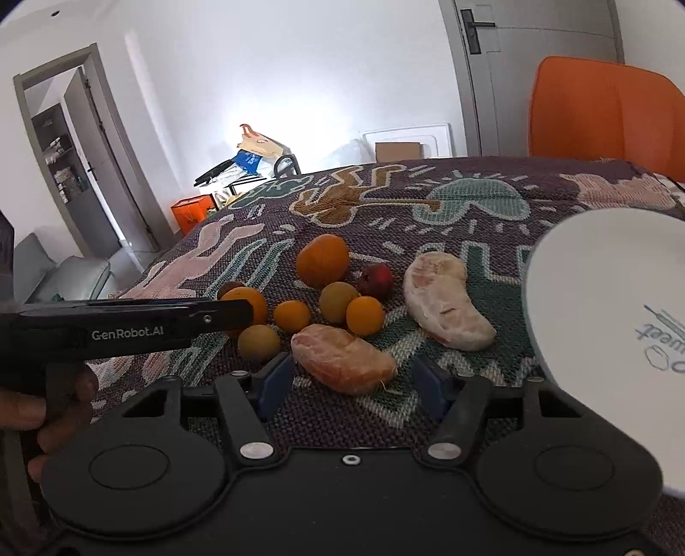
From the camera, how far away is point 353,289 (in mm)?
207

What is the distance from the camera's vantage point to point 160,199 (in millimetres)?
2283

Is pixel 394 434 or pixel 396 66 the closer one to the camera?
pixel 394 434

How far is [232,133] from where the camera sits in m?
1.842

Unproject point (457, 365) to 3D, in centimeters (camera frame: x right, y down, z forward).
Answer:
(5.6, 4.4, 16.0)

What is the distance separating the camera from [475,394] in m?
0.081

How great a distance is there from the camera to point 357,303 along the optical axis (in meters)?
0.192

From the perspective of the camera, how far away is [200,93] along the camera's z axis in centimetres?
169.2

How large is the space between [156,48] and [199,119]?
74.8 centimetres

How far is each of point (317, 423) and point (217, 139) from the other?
2249 millimetres

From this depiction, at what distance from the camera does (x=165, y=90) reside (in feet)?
5.669

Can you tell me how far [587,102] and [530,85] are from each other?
0.939 metres

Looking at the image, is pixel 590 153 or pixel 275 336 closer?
pixel 275 336

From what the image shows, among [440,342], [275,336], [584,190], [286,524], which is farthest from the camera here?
[584,190]

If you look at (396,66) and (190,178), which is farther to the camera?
(190,178)

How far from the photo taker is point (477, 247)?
0.772 feet

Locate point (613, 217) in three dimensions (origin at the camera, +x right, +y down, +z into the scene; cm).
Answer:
(18.5, -4.8, 16.7)

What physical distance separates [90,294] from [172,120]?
152.2 cm

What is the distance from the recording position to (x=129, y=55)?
1.559 meters

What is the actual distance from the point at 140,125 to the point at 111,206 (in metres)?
1.033

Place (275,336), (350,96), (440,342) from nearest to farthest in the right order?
(440,342) → (275,336) → (350,96)

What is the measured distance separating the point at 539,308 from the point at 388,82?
5.229 feet

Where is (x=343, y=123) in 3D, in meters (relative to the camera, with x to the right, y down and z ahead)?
(-0.050, -0.873, 1.587)
